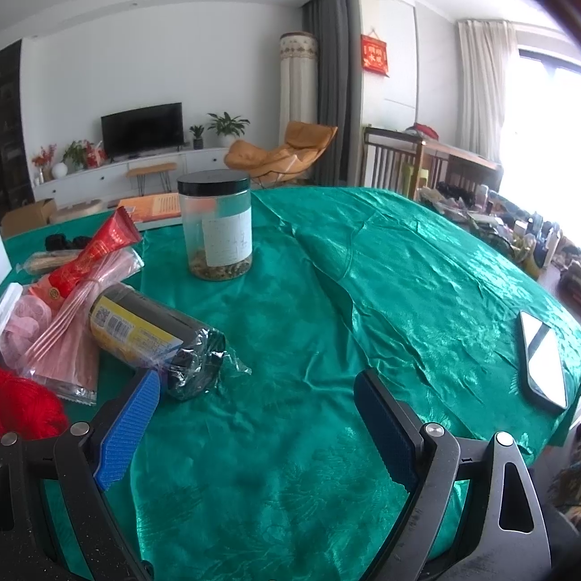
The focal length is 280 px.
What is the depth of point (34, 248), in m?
0.449
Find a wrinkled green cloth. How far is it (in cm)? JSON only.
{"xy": [415, 287], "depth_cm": 31.8}
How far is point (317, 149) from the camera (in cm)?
201.1
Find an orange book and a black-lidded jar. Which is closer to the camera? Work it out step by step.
Orange book: pixel (155, 206), depth ≈ 50.7 cm
Black-lidded jar: pixel (215, 224), depth ≈ 29.2 cm
Depths: 29.2 < 50.7
Closer to the camera: black-lidded jar
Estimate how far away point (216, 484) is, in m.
0.144
